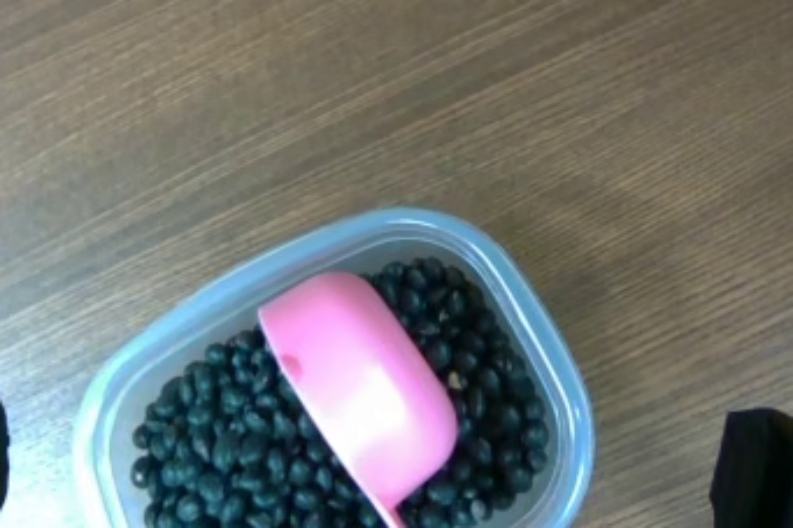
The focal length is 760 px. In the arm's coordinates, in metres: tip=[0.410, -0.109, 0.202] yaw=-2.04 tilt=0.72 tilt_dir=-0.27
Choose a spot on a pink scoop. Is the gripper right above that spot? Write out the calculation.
Pink scoop: at (352, 364)
Where the gripper would land: (453, 406)
Gap right in the image ≈ -0.026 m
Gap up in the image ≈ 0.012 m
Image right, in the arm's axes = (cos(yaw), sin(yaw)) = (cos(-2.04), sin(-2.04)) = (-0.452, -0.892)
Image up, in the arm's axes = (-sin(yaw), cos(yaw)) = (0.892, -0.452)
Move = gap right × image right + gap up × image up = -0.026 × (-0.452, -0.892) + 0.012 × (0.892, -0.452) = (0.022, 0.018) m
Target = tip + move = (0.410, -0.109) + (0.022, 0.018) = (0.432, -0.091) m
Distance to move = √(0.022² + 0.018²) = 0.028 m
Lined up (within 0.02 m)? 0.028 ≥ 0.02, so no
